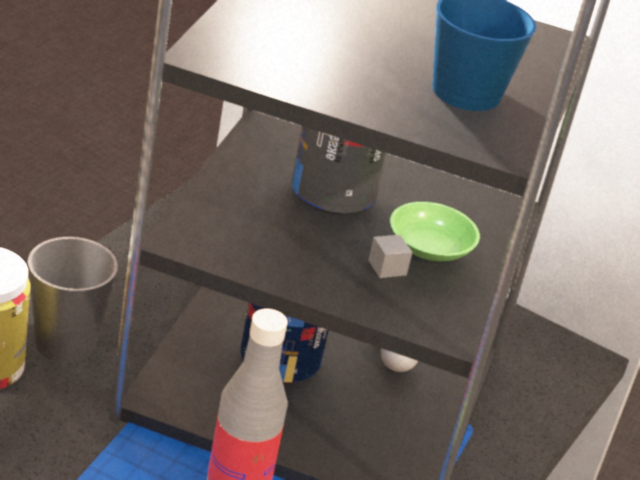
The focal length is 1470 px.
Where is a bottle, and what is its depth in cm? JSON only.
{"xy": [252, 407], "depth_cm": 129.0}
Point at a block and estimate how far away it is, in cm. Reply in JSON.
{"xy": [390, 256], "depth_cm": 136.1}
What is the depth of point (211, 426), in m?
1.46
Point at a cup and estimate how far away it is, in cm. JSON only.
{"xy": [68, 309], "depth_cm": 147.1}
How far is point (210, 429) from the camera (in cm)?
145.5
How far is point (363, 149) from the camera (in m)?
1.40
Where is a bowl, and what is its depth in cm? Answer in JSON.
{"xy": [435, 230], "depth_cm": 144.6}
